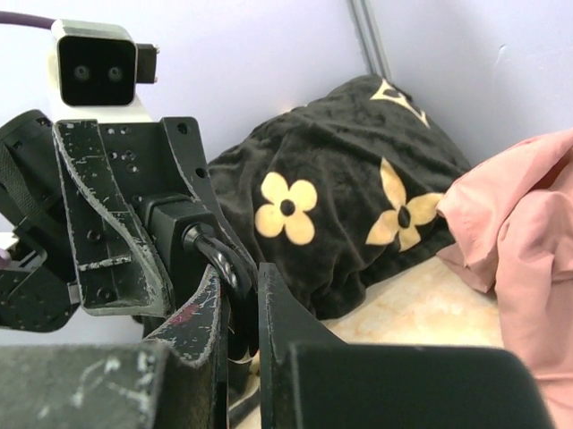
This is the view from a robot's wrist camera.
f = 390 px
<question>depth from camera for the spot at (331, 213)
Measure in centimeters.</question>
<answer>56.0 cm</answer>
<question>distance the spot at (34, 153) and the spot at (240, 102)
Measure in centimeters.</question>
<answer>51.8 cm</answer>
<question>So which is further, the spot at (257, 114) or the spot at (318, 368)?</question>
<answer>The spot at (257, 114)</answer>
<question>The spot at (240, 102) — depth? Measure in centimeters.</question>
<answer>73.0 cm</answer>
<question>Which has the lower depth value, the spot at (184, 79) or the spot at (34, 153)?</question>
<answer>The spot at (34, 153)</answer>
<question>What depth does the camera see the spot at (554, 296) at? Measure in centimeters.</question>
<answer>36.6 cm</answer>
